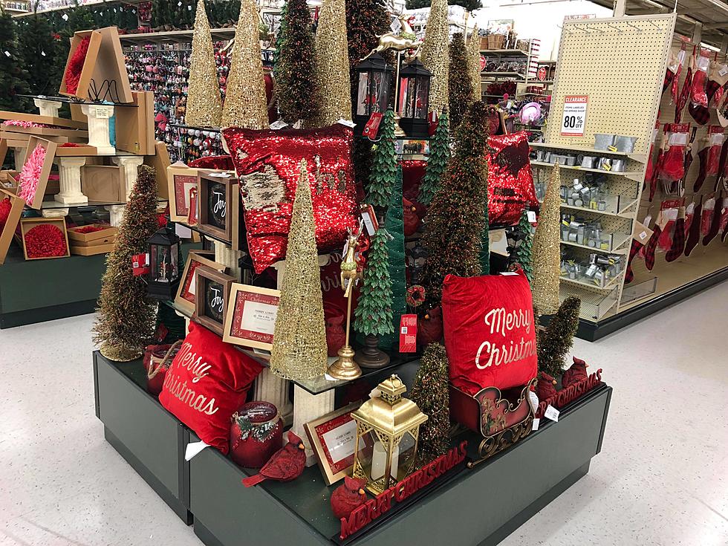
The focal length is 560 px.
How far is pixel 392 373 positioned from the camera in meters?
2.12

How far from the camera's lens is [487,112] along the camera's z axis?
2.69 m

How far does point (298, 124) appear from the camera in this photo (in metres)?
2.10

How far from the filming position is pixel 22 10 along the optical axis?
11195mm

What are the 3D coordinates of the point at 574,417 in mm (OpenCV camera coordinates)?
(929, 636, 2480)

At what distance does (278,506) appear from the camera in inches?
68.8

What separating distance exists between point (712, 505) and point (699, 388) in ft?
4.78

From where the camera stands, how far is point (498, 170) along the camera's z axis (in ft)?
7.71

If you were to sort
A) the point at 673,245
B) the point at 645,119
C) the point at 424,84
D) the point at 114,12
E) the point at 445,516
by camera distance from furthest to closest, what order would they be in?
the point at 114,12
the point at 673,245
the point at 645,119
the point at 424,84
the point at 445,516

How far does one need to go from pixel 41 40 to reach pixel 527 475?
24.0 ft

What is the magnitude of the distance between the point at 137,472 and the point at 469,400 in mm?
1595

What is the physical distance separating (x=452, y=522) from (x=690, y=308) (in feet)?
15.7

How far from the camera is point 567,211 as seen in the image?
4781 millimetres

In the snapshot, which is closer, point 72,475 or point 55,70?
point 72,475

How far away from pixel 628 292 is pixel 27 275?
5.01 m

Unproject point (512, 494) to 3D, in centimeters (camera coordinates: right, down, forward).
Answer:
(59, 87, 222)

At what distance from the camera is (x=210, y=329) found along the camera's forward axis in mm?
2084

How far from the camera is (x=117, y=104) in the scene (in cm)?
449

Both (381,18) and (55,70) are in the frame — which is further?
(55,70)

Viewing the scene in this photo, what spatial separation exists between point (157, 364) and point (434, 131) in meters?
1.52

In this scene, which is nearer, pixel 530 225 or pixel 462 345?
pixel 462 345

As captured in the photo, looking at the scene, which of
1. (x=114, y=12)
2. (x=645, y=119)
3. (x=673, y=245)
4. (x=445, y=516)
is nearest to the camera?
(x=445, y=516)

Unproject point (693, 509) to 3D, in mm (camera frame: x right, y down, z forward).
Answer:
(1513, 1088, 2582)
